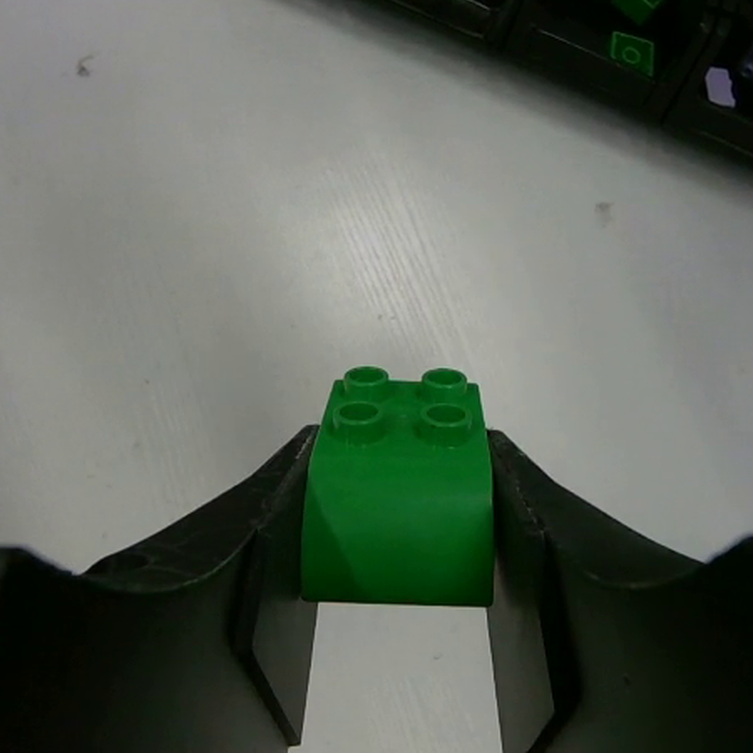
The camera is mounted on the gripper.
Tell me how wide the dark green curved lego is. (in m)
0.031 m.
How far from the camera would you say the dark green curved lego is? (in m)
0.111 m.
